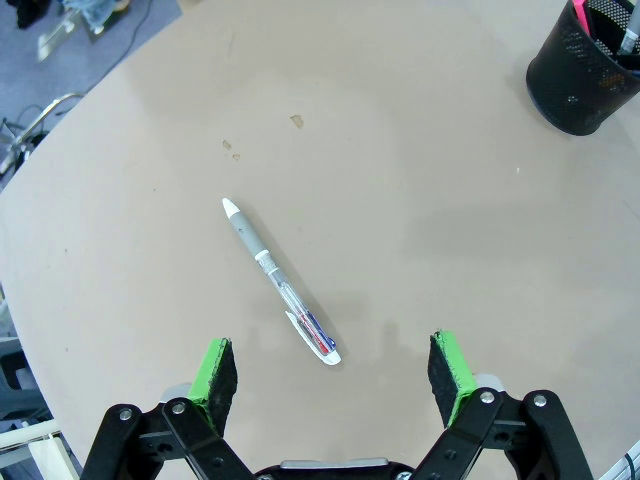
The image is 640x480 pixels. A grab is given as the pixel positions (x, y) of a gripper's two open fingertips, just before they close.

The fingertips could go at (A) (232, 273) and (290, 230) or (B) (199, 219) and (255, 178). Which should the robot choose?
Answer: A

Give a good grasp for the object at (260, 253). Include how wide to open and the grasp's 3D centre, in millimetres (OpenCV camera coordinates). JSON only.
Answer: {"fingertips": [[249, 304], [317, 259]], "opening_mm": 58, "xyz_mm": [-25, 26, 249]}

